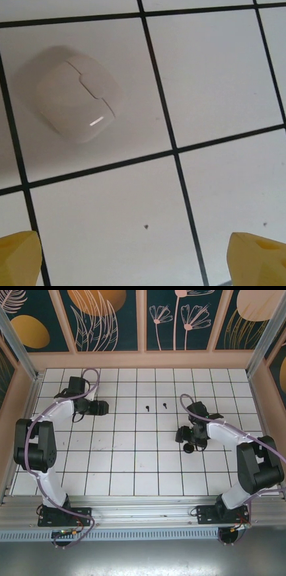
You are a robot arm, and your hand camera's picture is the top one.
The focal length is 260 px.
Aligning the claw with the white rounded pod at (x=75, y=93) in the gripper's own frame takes 3.4 cm to the left and 3.4 cm up.
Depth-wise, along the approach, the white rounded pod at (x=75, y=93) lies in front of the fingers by 8.4 cm.
